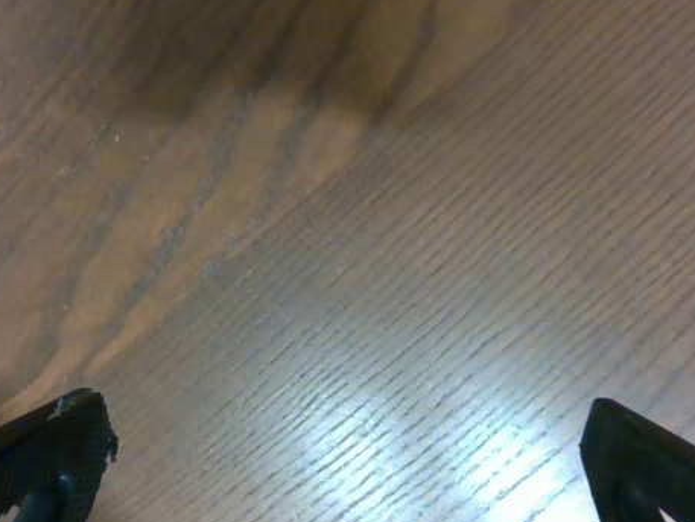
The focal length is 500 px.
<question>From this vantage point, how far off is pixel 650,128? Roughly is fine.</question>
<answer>18 centimeters</answer>
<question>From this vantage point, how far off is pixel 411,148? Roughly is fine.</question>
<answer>18 centimeters</answer>
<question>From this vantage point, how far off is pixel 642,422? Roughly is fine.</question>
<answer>8 centimeters</answer>
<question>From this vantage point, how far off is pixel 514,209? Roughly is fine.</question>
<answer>18 centimeters</answer>
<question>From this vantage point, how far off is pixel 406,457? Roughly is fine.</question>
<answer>20 centimeters</answer>
